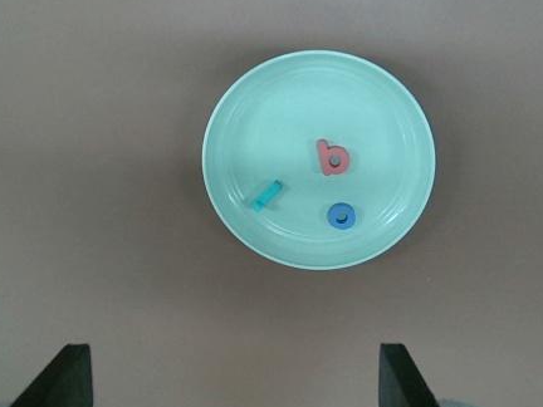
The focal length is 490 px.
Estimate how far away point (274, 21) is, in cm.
40.3
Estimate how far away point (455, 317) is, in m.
0.477
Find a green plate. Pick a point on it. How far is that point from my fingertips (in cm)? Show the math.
Where the fingertips would meet: at (237, 354), depth ~ 16.4 cm
Green plate: at (304, 98), depth ~ 41.7 cm
Forward = object depth - fingertip depth = 41.7 - 16.4 = 25.3 cm
Right of the fingertips ~ 4.2 cm
Down from the fingertips ~ -12.3 cm
Distance = sqrt(forward**2 + right**2 + down**2) = sqrt(25.3**2 + 4.2**2 + (-12.3)**2) = 28.4 cm
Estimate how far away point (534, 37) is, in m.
0.382
